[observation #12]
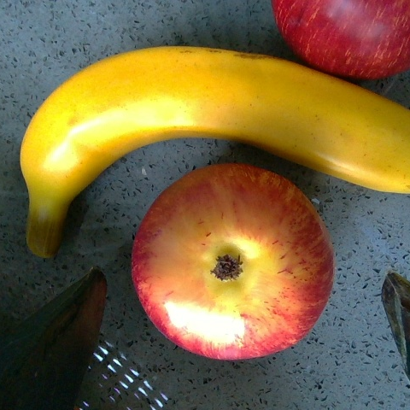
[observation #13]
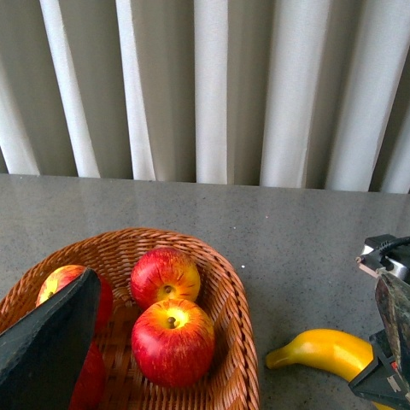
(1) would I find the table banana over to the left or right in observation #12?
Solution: Left
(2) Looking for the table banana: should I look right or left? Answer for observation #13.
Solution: Right
